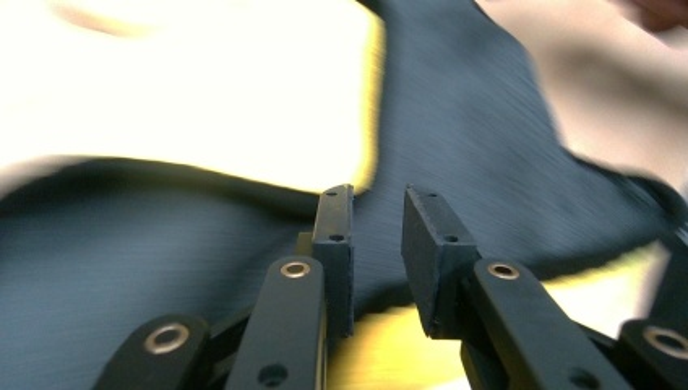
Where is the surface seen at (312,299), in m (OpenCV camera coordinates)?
(-0.006, 0.018, 0.062)

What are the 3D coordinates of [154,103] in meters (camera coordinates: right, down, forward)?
(-0.097, -0.047, 0.179)

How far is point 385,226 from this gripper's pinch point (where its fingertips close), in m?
0.053

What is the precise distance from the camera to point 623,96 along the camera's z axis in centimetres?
26.4

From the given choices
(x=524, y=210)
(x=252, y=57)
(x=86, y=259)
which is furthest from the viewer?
(x=252, y=57)

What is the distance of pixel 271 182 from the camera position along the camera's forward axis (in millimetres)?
165

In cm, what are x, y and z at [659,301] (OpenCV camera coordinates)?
(15.3, 5.1, 17.0)

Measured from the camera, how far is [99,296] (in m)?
0.109

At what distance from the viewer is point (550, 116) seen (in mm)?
229

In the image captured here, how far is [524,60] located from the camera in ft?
0.827

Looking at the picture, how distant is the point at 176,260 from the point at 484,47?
0.799ft

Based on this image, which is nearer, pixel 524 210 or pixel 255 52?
pixel 524 210

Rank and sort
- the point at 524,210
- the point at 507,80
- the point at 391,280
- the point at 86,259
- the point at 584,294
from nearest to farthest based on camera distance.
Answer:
the point at 86,259, the point at 391,280, the point at 584,294, the point at 524,210, the point at 507,80

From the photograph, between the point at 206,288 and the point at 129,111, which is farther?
the point at 129,111

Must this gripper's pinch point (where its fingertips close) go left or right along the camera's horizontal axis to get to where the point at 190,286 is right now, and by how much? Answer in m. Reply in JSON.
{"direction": "left", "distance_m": 0.061}

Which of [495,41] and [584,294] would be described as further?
[495,41]

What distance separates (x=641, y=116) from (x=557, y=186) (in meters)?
0.119

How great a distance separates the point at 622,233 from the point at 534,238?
0.054 meters

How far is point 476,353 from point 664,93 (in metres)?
0.328

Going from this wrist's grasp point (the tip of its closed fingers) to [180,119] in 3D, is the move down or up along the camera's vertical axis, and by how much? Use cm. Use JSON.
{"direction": "up", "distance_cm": 4.6}

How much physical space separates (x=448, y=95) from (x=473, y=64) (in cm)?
4.0

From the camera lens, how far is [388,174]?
181mm

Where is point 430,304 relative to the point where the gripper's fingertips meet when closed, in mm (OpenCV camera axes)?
(10, 17, -34)

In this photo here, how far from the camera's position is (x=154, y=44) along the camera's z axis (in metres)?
0.203

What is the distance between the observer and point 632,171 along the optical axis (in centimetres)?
21.5

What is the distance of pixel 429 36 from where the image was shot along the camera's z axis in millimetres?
252

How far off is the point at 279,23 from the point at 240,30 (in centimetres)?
2.7
